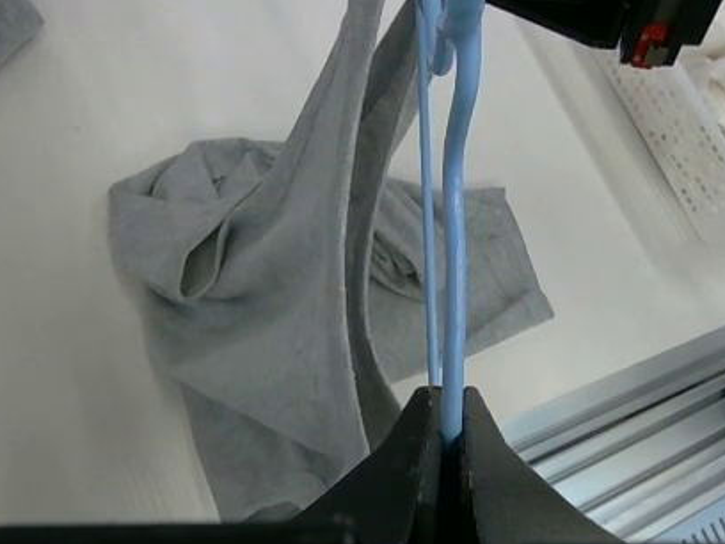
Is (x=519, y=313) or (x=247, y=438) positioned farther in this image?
(x=519, y=313)

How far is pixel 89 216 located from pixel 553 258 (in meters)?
0.361

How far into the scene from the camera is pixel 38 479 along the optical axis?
1.404 ft

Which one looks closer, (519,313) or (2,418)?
(2,418)

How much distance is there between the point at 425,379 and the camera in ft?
1.687

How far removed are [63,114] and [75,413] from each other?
214 mm

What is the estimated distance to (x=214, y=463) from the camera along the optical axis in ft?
1.483

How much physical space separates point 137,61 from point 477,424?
0.511 metres

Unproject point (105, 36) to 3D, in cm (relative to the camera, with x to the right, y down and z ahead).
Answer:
(-19.0, -17.6, 55.4)

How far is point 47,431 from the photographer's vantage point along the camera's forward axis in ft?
1.440

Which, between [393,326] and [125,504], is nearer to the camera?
[125,504]

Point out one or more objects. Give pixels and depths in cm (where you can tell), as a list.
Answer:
- worktop [223, 27]: 58.5 cm
- blue hanger [457, 152]

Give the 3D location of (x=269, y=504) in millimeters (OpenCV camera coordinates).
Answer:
(-59, 149, 447)

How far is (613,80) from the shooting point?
2.210 feet

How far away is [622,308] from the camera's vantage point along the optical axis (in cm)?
58.7

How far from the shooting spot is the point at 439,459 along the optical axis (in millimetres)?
102

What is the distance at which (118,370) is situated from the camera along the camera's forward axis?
0.462 metres

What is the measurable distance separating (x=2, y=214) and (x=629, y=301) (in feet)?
1.597
